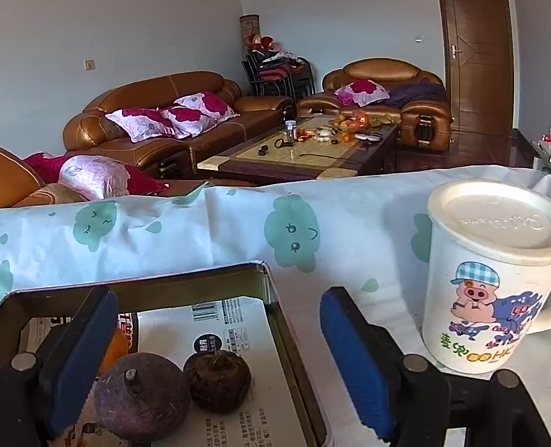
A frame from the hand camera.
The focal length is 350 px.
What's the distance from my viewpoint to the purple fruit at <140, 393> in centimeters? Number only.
13.7
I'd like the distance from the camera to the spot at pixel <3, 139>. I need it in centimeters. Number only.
183.4
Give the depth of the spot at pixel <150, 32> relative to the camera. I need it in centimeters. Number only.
285.4
